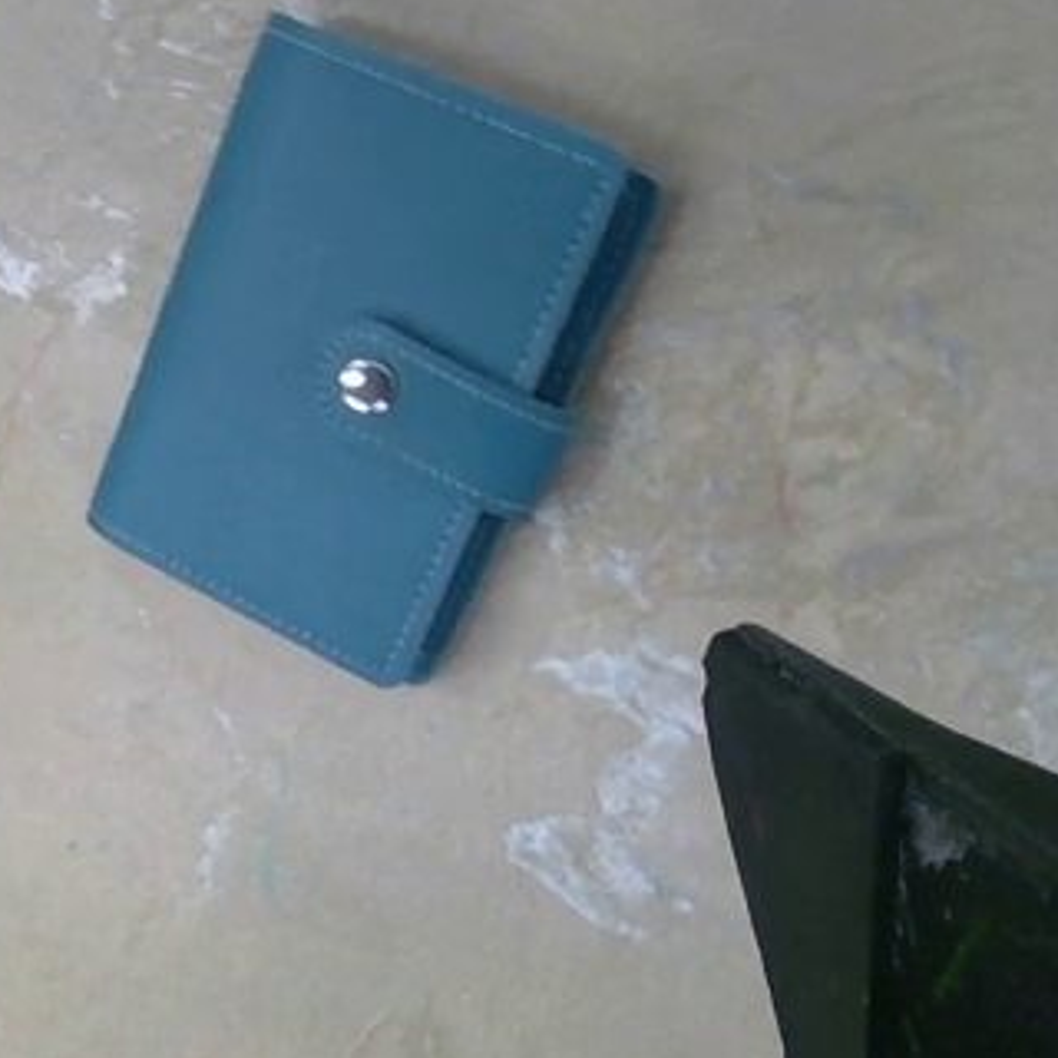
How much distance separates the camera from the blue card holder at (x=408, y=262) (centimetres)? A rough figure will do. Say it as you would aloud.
twenty-two centimetres
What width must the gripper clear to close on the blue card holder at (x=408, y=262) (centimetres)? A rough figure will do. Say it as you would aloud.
eight centimetres
